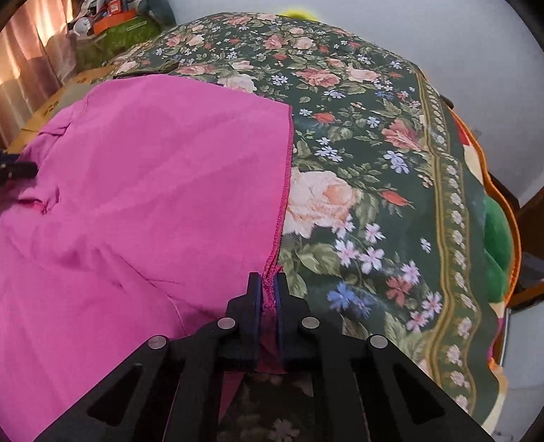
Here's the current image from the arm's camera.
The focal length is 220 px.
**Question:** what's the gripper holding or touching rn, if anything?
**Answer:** the edge of a pink cloth

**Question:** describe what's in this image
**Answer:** A black gripper at the bottom of the frame is at the red-stitched edge of a pink cloth, which lies over a dark green floral fabric on a light surface, with more colorful cloth around the edges.

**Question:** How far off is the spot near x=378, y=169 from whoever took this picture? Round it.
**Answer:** 16 cm

